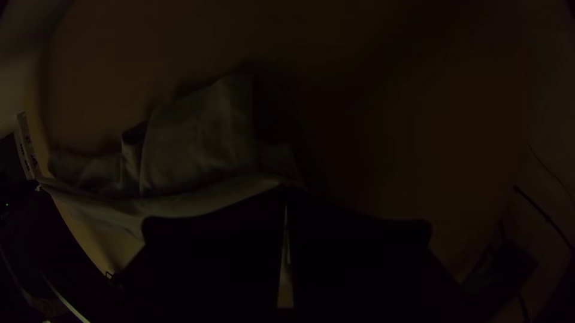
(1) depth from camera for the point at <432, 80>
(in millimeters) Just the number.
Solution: 137
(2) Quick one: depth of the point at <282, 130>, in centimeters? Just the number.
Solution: 16
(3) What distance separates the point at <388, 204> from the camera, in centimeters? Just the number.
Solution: 18
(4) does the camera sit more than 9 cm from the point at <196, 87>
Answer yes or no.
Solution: yes
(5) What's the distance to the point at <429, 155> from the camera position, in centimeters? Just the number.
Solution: 16
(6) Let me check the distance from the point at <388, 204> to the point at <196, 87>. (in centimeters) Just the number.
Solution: 21
